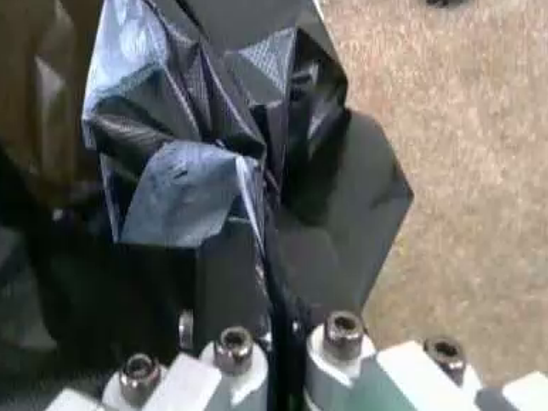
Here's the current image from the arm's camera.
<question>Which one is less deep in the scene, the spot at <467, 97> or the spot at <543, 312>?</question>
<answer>The spot at <543, 312>.</answer>
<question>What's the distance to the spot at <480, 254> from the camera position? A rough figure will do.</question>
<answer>~46 centimeters.</answer>
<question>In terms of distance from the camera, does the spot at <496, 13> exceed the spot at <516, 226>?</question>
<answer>Yes.</answer>
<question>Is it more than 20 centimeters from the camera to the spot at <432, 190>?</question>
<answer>Yes.</answer>
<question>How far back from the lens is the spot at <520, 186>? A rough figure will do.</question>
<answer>~48 centimeters.</answer>
